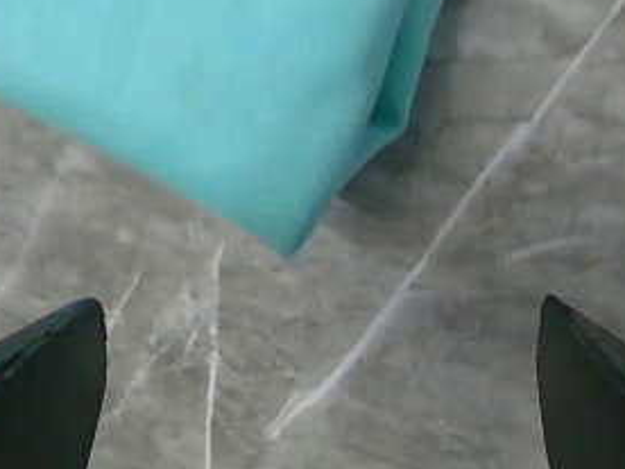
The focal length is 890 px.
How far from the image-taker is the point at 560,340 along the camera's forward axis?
5.10 inches

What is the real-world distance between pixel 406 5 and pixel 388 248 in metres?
0.06

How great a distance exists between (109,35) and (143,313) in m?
0.08

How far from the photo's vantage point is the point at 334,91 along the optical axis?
14.9 centimetres

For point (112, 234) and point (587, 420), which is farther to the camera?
point (112, 234)

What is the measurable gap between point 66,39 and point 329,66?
0.06 m

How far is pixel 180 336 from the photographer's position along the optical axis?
0.710 feet

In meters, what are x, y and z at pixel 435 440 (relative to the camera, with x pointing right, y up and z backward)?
(0.027, -0.045, -0.194)

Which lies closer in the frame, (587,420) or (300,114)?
(587,420)

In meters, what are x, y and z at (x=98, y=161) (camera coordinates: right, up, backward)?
(-0.050, 0.017, -0.210)

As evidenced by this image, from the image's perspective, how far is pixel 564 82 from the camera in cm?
15.6

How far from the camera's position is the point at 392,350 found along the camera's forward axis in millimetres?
191

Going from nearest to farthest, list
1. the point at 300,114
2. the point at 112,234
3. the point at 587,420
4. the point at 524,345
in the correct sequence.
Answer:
1. the point at 587,420
2. the point at 300,114
3. the point at 524,345
4. the point at 112,234

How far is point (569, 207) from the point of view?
0.534 feet

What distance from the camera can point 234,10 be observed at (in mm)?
152

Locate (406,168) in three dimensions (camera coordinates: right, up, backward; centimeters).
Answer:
(1.9, 1.3, -17.5)

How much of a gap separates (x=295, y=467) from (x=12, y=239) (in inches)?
3.64

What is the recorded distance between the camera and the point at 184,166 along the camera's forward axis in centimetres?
16.6

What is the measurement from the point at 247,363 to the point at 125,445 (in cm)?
5.1

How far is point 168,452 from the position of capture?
23.2cm

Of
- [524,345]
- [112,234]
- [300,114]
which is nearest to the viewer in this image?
[300,114]

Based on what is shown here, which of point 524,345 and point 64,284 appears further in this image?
point 64,284

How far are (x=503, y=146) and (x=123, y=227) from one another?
0.10 meters
